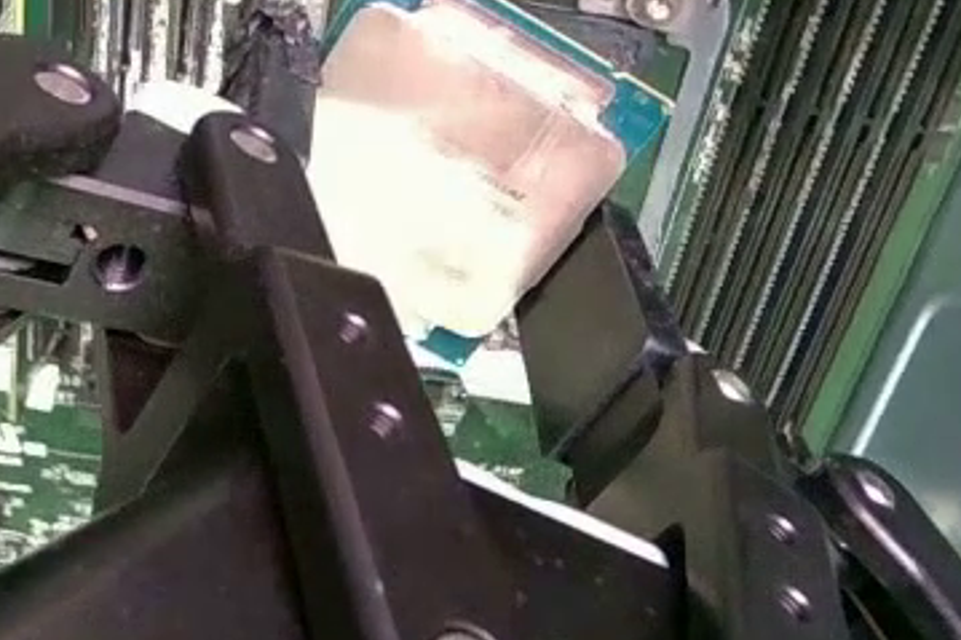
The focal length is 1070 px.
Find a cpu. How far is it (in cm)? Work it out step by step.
Location: (472, 132)
Edges: (320, 81), (571, 239)
Size in pixels = sqrt((571 - 320)^2 + (239 - 81)^2) = 297 px
True size ≈ 4.3 cm
Depth = focal length * true size / size in pixels = 1070 * 4.3 / 297 = 15.5 cm
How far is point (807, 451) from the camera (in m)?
0.228
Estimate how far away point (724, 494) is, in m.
0.097
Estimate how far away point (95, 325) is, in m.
0.110
